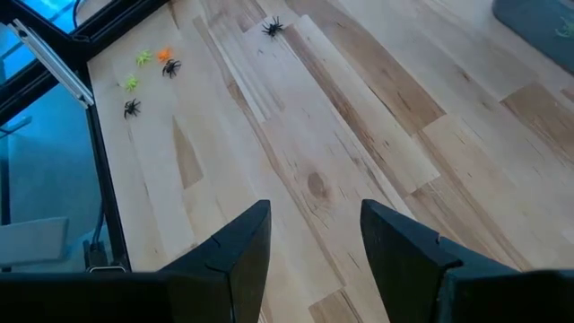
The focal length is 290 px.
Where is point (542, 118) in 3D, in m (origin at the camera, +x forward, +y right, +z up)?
(0.268, 0.232, 0.039)

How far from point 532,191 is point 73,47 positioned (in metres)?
0.69

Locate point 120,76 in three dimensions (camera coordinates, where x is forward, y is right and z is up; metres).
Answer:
(0.492, -0.294, 0.144)

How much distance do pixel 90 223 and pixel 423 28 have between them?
0.51m

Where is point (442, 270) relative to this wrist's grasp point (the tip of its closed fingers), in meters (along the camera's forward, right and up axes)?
(-0.050, 0.020, -0.004)

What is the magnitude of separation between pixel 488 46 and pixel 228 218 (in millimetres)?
342

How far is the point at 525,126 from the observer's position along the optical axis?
0.27 metres

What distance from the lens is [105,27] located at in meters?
0.53

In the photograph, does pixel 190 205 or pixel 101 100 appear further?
pixel 101 100

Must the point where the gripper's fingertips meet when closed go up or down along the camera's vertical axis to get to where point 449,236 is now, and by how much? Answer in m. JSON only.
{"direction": "down", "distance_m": 0.049}

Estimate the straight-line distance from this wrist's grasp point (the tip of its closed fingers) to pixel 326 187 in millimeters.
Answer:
205

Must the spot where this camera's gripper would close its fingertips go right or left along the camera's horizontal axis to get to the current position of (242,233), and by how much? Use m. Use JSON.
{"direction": "left", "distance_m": 0.023}

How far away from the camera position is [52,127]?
0.51 m

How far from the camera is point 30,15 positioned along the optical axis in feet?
1.47

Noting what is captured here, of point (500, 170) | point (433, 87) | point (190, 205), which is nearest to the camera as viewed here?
point (500, 170)

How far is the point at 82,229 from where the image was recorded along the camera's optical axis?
40.7 cm

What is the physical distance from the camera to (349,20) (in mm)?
376

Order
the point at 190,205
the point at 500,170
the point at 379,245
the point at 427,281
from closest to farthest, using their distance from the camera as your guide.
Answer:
1. the point at 427,281
2. the point at 379,245
3. the point at 500,170
4. the point at 190,205

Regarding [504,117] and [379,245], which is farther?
[504,117]

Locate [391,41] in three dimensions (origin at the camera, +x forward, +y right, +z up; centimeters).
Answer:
(34.6, 11.8, 14.3)

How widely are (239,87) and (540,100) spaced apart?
335 millimetres

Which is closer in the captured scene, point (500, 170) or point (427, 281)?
point (427, 281)

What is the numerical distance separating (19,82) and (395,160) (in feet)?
2.23

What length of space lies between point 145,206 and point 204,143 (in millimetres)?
114

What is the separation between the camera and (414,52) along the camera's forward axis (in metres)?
0.33

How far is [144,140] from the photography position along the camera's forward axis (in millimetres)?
424

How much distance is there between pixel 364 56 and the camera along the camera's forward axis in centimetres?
35.1
